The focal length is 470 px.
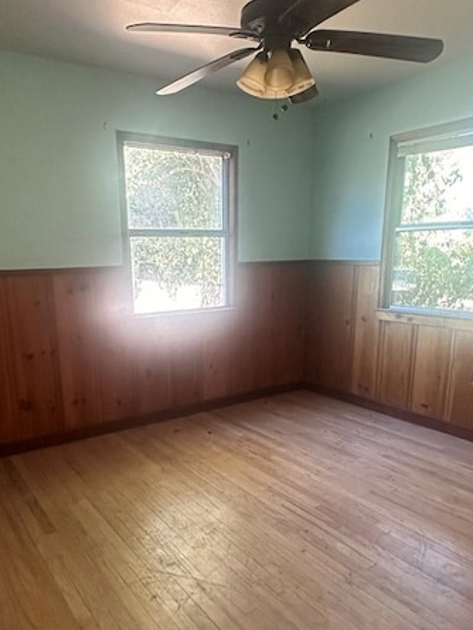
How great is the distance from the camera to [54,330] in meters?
3.14

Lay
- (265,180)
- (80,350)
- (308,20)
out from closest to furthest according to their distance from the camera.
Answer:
(308,20)
(80,350)
(265,180)

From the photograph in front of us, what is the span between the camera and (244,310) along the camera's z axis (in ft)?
13.4

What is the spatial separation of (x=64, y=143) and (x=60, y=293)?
95cm

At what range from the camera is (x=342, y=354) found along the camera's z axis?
4.22 meters

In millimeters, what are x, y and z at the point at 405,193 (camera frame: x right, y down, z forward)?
(1239, -864, 3763)

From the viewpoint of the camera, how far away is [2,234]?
2935 mm

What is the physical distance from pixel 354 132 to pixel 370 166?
320 mm

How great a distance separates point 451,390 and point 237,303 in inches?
69.0

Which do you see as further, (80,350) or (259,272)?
(259,272)

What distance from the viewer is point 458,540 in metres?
2.15

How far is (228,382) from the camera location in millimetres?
4071

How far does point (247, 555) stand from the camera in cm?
197

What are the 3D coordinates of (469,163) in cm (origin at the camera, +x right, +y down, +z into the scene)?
(152, -96, 339)

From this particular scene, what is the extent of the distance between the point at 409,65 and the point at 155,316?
93.8 inches

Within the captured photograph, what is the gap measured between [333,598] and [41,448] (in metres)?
2.20

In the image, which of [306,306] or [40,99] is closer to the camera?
[40,99]

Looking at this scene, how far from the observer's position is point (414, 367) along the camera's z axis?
367 cm

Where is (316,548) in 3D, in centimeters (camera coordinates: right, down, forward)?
(35, 106, 204)

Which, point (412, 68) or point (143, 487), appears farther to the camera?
point (412, 68)

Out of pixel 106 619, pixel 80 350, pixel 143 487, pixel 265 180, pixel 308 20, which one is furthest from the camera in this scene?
pixel 265 180

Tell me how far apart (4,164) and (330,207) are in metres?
2.58

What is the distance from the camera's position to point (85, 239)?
324cm
